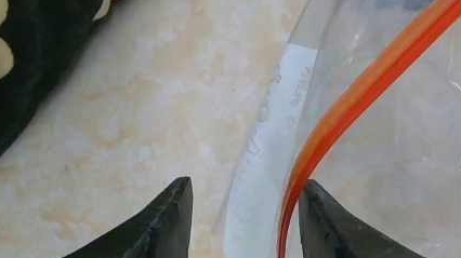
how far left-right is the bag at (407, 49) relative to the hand right 5.1cm
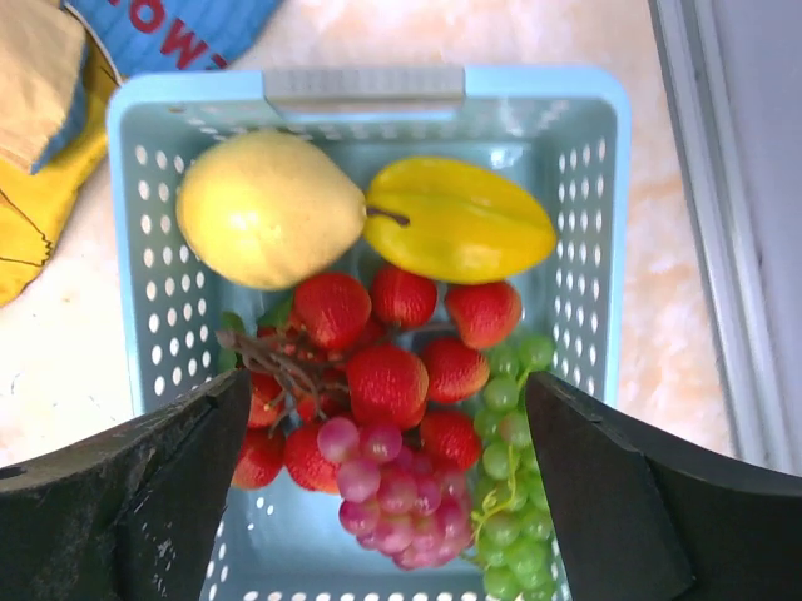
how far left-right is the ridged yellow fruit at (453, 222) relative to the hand right 2.8cm
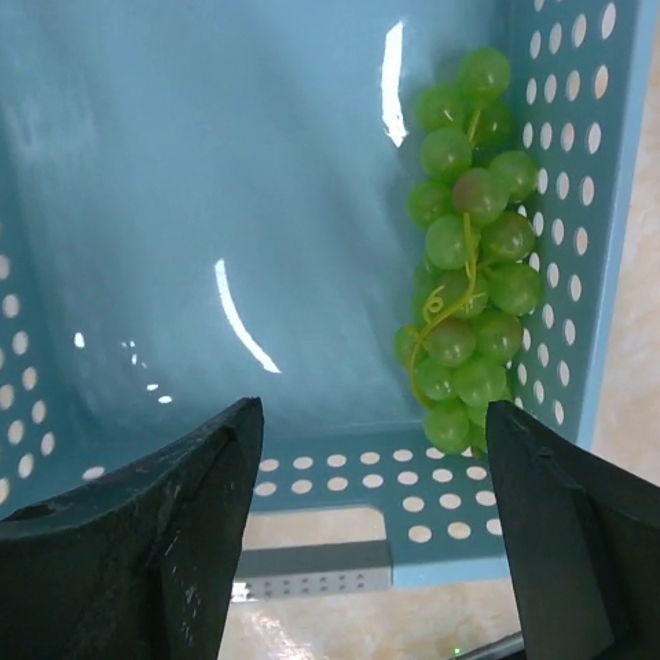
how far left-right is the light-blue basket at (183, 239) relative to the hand left 8.0cm
